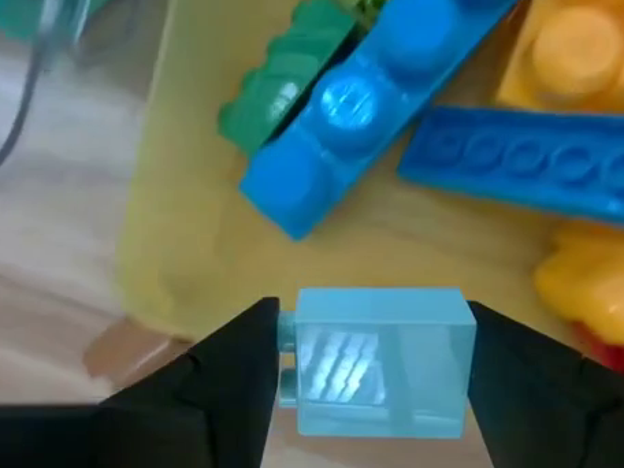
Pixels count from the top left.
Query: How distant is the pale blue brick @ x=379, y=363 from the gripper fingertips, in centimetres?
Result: around 1.7 cm
